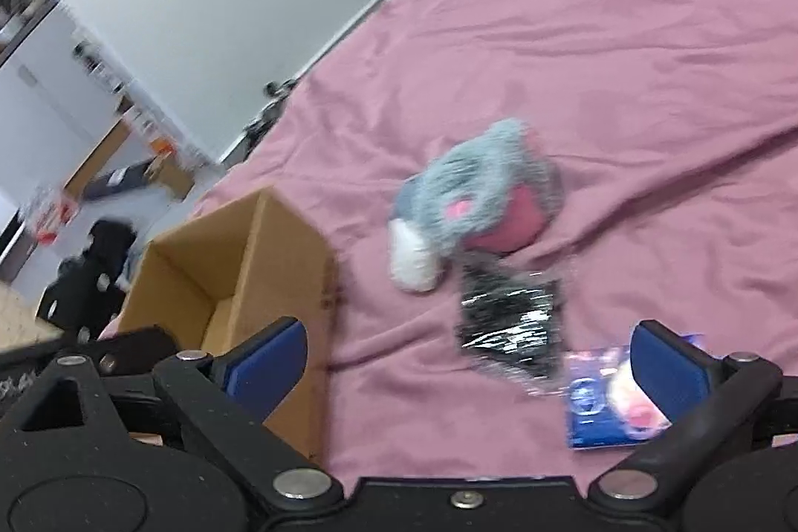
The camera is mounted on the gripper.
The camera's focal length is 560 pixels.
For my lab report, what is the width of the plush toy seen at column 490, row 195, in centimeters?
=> ~7.0 cm
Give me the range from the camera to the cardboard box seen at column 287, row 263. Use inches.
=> ~14.5 in
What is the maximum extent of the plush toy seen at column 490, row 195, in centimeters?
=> ~12.3 cm
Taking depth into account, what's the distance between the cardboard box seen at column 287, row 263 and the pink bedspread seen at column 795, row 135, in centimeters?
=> ~34.9 cm
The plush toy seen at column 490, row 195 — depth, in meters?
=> ~0.320 m
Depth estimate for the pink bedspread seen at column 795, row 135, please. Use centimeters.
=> ~30.8 cm
